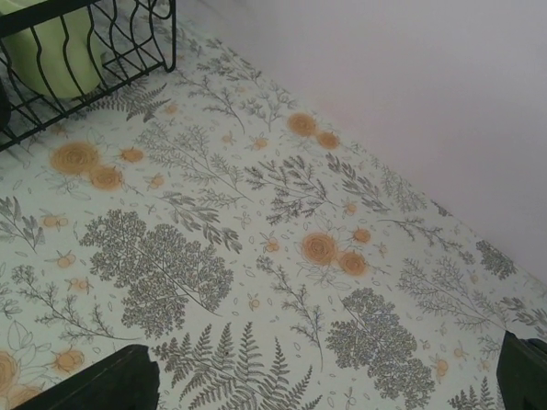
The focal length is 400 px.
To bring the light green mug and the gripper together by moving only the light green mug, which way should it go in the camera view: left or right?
right
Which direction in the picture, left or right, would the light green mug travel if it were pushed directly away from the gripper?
left
